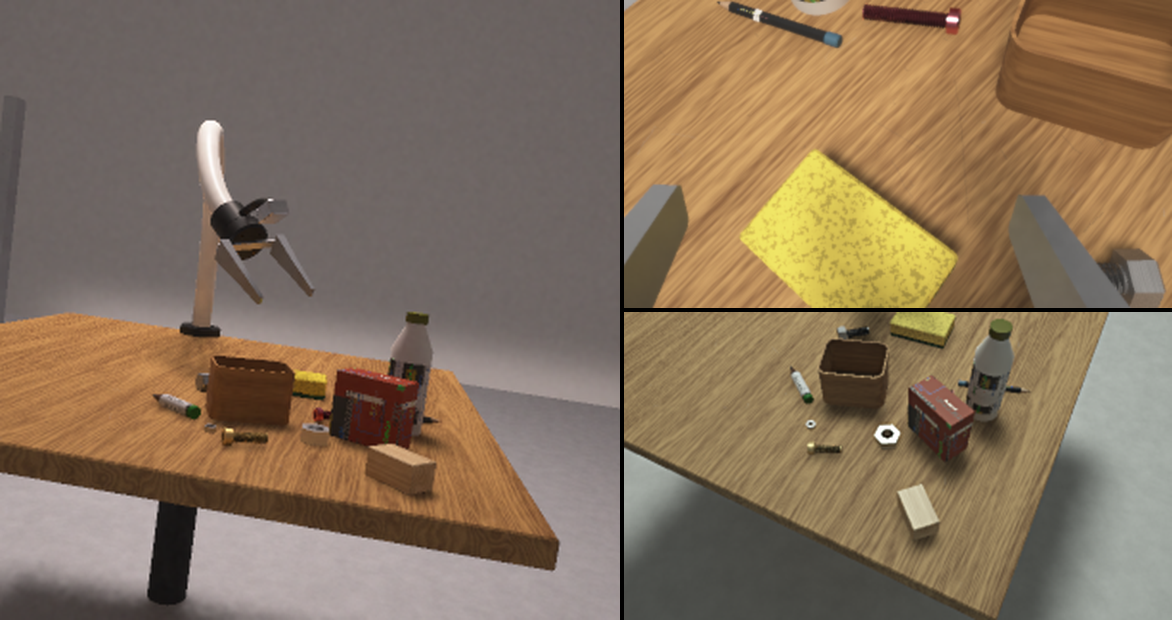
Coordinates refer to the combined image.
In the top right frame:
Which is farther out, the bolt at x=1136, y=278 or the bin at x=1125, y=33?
bin

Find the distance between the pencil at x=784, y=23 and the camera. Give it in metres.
0.311

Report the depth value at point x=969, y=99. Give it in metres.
0.286

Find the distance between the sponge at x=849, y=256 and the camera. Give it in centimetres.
22.7

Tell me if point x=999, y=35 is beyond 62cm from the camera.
nope

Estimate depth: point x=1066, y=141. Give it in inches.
10.7

